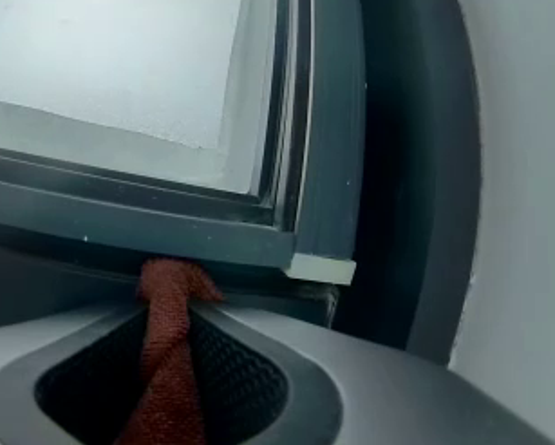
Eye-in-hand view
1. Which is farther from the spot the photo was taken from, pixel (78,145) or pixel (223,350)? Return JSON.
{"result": "pixel (78,145)"}
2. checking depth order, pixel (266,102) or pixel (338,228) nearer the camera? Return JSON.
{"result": "pixel (338,228)"}
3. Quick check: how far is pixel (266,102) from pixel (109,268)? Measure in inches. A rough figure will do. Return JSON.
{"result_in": 5}
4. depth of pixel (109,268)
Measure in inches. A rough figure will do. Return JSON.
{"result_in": 4}
